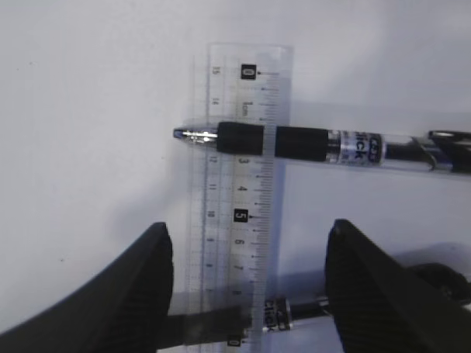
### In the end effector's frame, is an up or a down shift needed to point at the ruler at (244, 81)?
up

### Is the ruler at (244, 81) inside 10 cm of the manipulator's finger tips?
yes

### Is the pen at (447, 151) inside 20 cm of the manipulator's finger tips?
yes

